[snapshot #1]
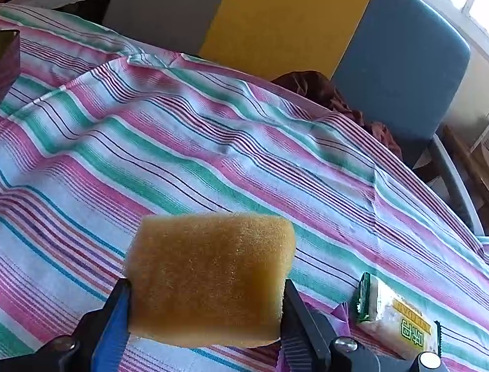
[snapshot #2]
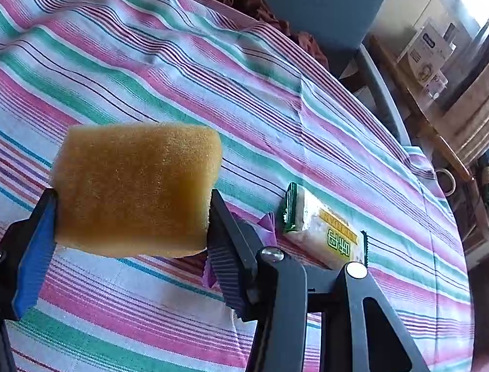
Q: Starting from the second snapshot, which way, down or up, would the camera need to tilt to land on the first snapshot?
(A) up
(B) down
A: (A) up
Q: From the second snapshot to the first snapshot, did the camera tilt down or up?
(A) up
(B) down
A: (A) up
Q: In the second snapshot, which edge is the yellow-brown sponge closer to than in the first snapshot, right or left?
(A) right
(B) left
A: (B) left
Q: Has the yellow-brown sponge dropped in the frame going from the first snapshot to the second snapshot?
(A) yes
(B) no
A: (B) no
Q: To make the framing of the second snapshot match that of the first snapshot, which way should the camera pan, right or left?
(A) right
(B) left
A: (B) left
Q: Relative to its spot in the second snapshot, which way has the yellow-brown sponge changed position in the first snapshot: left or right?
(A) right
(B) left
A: (A) right
